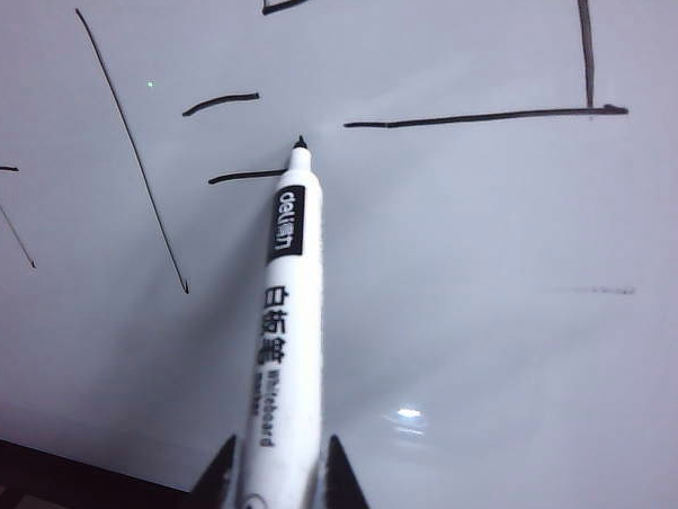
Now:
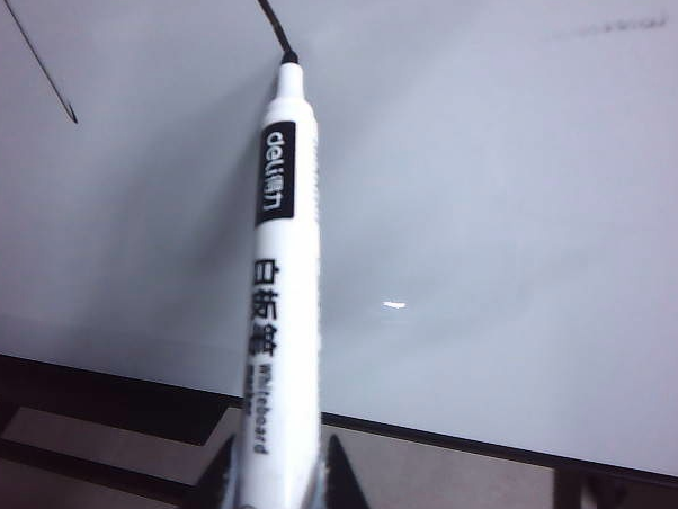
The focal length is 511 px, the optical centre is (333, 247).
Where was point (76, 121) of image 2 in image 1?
[188, 291]
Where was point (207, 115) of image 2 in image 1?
hidden
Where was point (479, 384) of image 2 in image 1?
out of view
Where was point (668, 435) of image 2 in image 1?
out of view
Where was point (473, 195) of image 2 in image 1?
[499, 377]
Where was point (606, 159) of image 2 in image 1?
[601, 365]
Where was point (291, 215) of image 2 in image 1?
moved
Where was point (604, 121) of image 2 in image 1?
[598, 340]
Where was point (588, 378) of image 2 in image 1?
out of view
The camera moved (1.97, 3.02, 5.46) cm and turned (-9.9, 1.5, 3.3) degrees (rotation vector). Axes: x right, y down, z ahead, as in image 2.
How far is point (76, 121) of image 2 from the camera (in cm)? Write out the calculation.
In image 1: (188, 291)
Lens distortion: small
Corrected for the turn = (188, 291) rotated by (9.9, -1.5, -3.3) degrees = (174, 211)
Disparity in x = 174 - 76 = 98 px
Pixels from centre = 174 - 333 = -159 px
Depth = (focal length * move right - pixels from centre * move ahead) / disparity = (511 * 1.97 - (-159) * 5.46) / 98 = (1006.67 - (-868.14)) / 98 = 1874.81 / 98 = 19.1 cm
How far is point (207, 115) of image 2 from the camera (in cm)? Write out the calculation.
In image 1: hidden, so can't triangulate
Estimated depth ~ 17.5 cm
